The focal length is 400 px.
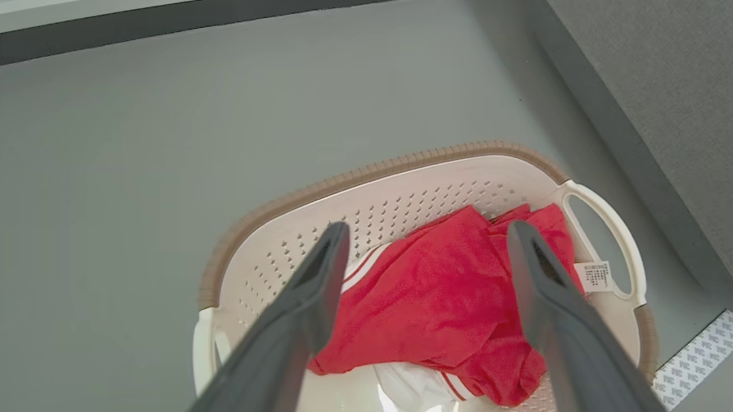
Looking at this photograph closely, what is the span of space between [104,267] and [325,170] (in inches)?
9.30

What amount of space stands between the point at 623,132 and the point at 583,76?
0.090 m

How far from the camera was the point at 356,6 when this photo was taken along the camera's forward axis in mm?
590

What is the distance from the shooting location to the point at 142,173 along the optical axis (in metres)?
0.453

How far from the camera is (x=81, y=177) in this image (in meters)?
0.444

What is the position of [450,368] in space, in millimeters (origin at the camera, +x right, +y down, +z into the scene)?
(78, 151, 357)

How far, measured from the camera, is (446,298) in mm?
372

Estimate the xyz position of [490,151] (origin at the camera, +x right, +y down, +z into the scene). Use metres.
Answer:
(0.107, -0.048, 0.337)

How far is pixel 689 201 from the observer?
38.0 cm

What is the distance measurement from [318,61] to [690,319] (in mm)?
579

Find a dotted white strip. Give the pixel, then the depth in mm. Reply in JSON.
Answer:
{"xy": [699, 357], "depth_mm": 415}

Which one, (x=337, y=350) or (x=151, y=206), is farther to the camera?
(x=151, y=206)

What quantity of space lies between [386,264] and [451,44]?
368mm

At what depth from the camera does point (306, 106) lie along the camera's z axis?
512 millimetres

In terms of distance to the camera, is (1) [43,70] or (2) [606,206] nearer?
(2) [606,206]

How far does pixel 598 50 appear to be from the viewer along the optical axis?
1.440 ft

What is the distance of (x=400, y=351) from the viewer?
354 mm

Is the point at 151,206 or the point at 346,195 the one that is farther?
the point at 151,206
